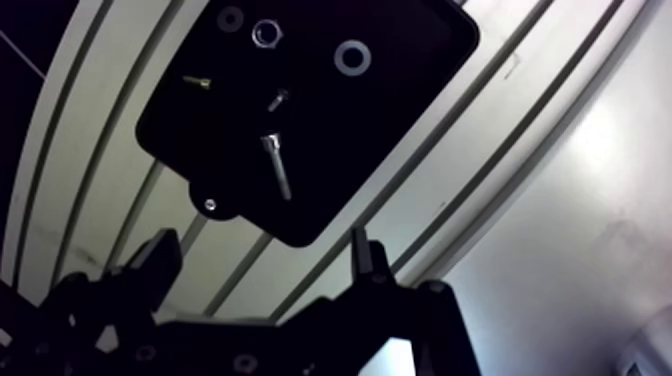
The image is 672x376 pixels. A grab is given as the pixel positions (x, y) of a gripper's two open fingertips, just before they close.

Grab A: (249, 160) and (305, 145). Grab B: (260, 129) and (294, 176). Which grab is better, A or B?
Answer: A

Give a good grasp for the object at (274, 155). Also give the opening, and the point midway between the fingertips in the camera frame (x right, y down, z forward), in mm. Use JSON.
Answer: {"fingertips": [[257, 169], [301, 162]], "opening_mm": 31, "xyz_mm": [-36, -22, 260]}

